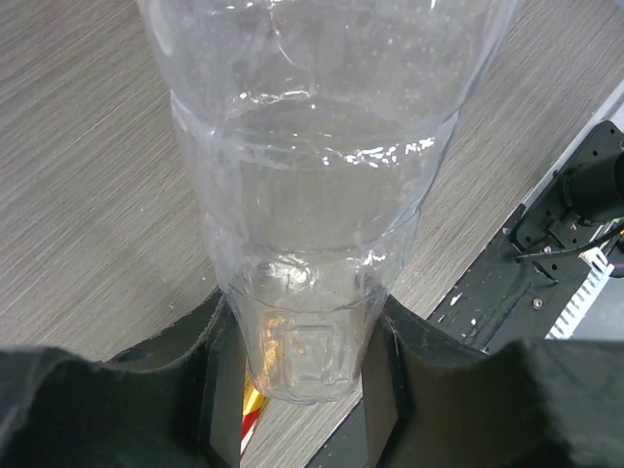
Depth to the point at x=42, y=262, please. Use a full sentence. Answer: Measured from the camera, the point at x=42, y=262 is 30.0 cm away.
Determine whether the point at x=521, y=112 or the point at x=77, y=91 is closer to the camera. Use a full sentence. Answer: Between the point at x=521, y=112 and the point at x=77, y=91, the lens is nearest to the point at x=77, y=91.
What's the distance from my viewpoint to the point at x=565, y=213? Use a full sentence. Answer: From the viewpoint of this photo, the point at x=565, y=213 is 40.1 cm away.
Given the point at x=131, y=253 and the point at x=457, y=126, return the one farther from the camera. Use a full sentence. Answer: Of the point at x=131, y=253 and the point at x=457, y=126, the one sitting further away is the point at x=457, y=126.
If I'm looking through this camera, how far away is the point at x=137, y=112? Use a full sentence. Answer: Looking through the camera, the point at x=137, y=112 is about 33.3 cm away.
